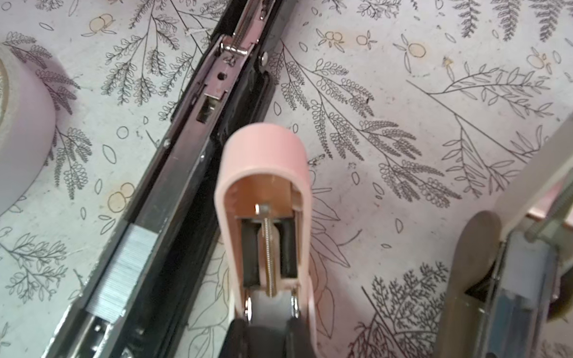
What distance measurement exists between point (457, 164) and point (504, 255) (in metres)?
0.046

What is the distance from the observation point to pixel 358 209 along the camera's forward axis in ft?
0.459

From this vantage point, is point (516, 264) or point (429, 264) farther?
point (429, 264)

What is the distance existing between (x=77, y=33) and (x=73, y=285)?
12.6 centimetres

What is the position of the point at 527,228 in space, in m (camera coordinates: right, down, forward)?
(0.076, 0.014, 0.109)

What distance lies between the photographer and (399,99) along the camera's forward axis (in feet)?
0.513

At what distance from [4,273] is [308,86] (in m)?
0.154

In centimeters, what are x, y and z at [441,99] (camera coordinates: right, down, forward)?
(7.3, -3.6, 15.6)

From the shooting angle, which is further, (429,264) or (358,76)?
(358,76)

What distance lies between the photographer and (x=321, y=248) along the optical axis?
13.5 cm

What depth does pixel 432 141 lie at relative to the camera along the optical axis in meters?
0.150

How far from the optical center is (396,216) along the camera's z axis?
0.139 m

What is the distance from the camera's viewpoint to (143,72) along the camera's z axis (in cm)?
16.1

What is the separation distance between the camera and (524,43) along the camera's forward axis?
0.166 meters

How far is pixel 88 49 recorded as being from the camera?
16.6 centimetres

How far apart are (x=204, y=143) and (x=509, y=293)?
0.368 feet

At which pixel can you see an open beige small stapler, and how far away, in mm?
[512, 298], 111 mm

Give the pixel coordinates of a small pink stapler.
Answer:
(264,178)

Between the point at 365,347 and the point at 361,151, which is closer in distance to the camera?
the point at 365,347
